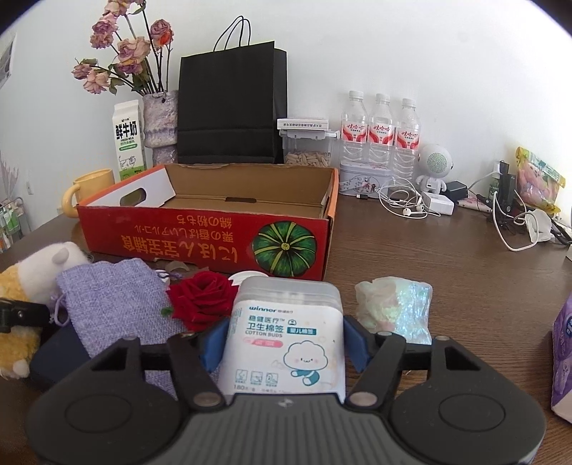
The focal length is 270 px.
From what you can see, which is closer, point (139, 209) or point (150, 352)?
point (150, 352)

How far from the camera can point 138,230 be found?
0.862ft

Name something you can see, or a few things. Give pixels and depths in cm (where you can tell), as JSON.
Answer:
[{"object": "lilac drawstring pouch", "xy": [111, 297], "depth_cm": 15.9}, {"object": "dark blue case", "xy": [57, 354]}, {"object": "crumpled plastic bag", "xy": [393, 306], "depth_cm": 15.0}, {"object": "clear cotton bud box", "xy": [286, 336]}]

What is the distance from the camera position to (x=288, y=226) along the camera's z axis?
8.97 inches

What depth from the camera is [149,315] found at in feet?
0.55

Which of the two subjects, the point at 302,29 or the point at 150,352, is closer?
the point at 150,352

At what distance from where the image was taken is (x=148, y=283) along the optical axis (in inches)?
7.63

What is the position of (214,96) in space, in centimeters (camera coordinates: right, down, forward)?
(-16.3, -36.5, 50.4)

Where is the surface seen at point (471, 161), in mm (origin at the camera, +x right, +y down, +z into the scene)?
(466, -243, 519)

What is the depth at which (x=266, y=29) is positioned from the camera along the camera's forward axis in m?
0.48

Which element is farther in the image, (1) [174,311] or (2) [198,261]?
(2) [198,261]

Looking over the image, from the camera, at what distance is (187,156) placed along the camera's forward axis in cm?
59.0

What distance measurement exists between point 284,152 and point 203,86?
252mm

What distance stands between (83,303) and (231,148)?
498 mm

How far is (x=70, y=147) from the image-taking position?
78.7cm

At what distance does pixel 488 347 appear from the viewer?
0.18m

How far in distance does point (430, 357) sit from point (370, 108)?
602 mm

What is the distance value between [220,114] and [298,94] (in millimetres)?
195
